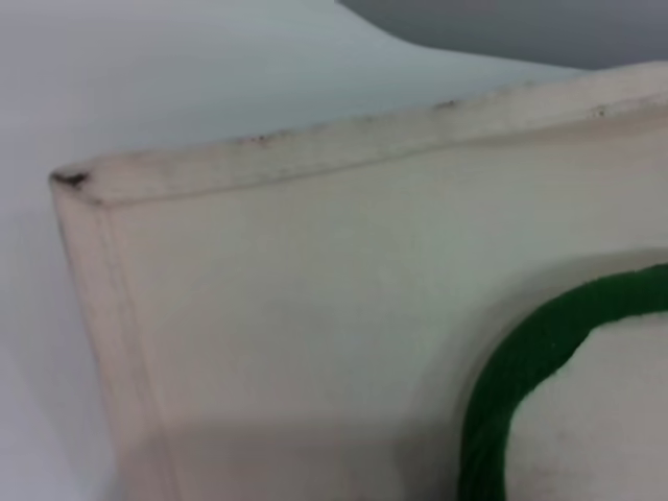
Q: Find the real distance, not the image one, between point column 143, row 99 and point column 171, row 25. (Unit: cm) Number only.
A: 3.6
Q: Along the viewing direction, how far away is point column 78, row 113? (Unit: cm) Number only.
A: 26.7
Q: What is the depth value of point column 341, row 34? (Unit: cm) Number only.
A: 29.4
Q: What depth does the camera see point column 120, row 71 at? (Unit: cm) Number only.
A: 27.2
Q: Looking at this photo, what's the depth of point column 32, row 52? (Unit: cm) Number only.
A: 26.8
Q: What's the distance to point column 171, row 25 from the camera position? (Unit: cm) Number only.
A: 27.9
